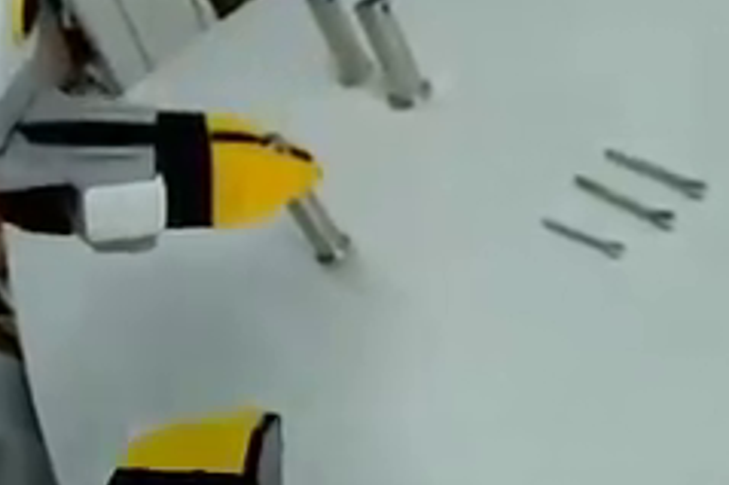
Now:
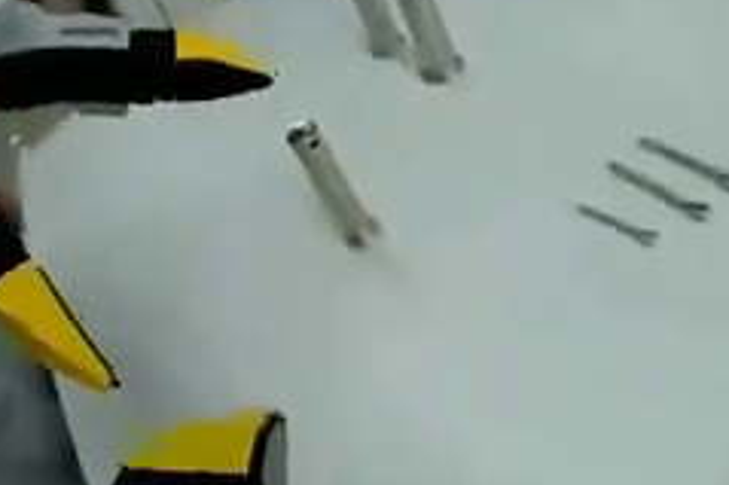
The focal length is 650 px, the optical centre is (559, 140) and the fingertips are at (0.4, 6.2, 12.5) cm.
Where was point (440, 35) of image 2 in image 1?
[406, 60]
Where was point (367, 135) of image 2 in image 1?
[340, 164]
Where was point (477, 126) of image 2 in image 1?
[447, 148]
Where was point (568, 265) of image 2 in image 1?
[542, 280]
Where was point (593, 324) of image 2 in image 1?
[565, 338]
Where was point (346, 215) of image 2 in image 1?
[318, 235]
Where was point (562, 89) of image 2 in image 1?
[530, 107]
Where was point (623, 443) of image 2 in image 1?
[600, 455]
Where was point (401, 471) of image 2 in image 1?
out of view
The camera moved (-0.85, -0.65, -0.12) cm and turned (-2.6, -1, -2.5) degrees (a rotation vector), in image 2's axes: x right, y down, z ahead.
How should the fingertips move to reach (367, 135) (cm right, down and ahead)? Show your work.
Same point in image 1: (340, 164)
Lens distortion: too large to triangulate
Estimated depth ≈ 34.0 cm
Right of the camera ≈ -10.4 cm
Down from the camera ≈ -0.2 cm
Offset = (right, down, depth) - fingertips = (-10.4, -0.2, 34.0) - (0.4, 6.2, 12.5) = (-10.8, -6.4, 21.5) cm
Between the fingers? no
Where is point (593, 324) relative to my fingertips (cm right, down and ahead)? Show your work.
Same point in image 1: (565, 338)
Lens distortion: small
Corrected for the turn = (565, 338) rotated by (2.6, 1, 2.5) degrees = (568, 307)
Shift in x = 568 - 593 = -25 px
Pixels from centre = 568 - 559 = 9 px
Depth = (focal length × move right - pixels from centre × move ahead) / shift = (650 × (-0.85) - 9 × (-0.12)) / (-25) = (-552.5 - (-1.08)) / (-25) = -551.42 / (-25) = 22.1 cm
Right of the camera ≈ 1.2 cm
Down from the camera ≈ 6.4 cm
Offset = (right, down, depth) - fingertips = (1.2, 6.4, 22.1) - (0.4, 6.2, 12.5) = (0.8, 0.2, 9.6) cm
Between the fingers? no
